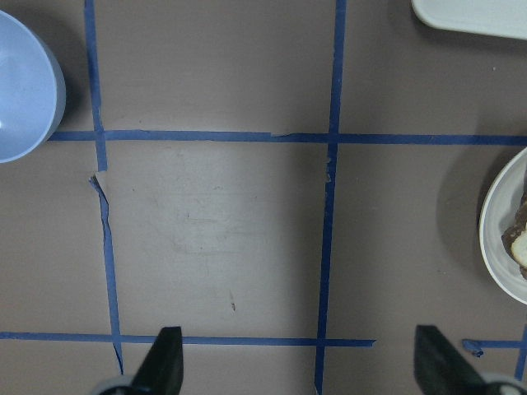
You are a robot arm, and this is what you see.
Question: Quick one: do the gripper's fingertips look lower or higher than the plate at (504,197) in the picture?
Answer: lower

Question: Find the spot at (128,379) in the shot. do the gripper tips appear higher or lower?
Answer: higher

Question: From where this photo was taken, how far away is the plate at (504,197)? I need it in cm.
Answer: 40.4

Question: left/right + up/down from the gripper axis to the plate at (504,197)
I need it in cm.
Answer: 23.8 to the right and 3.2 up

